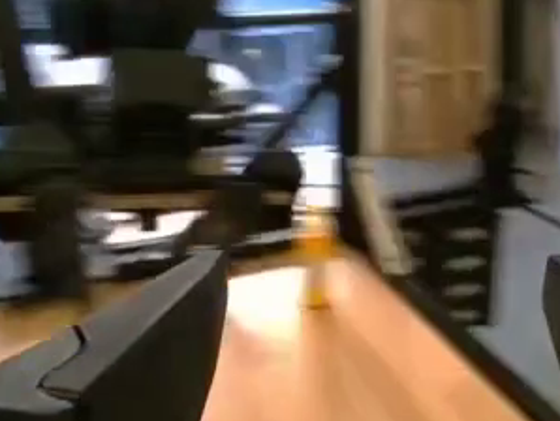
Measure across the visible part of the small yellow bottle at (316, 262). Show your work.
Physical size ≈ 10.8 cm
Edges: (316, 209), (316, 309)
Size in pixels = 309 − 209 = 100 px
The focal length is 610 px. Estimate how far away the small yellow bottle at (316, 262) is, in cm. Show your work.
Distance = focal length × physical size ÷ size in pixels = 610 × 10.8 ÷ 100 = 65.9 cm
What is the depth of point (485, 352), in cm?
56.3
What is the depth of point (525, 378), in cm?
52.9
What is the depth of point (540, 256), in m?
2.656
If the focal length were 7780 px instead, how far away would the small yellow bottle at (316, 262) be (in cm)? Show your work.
Distance = focal length × physical size ÷ size in pixels = 7780 × 10.8 ÷ 100 = 840.2 cm
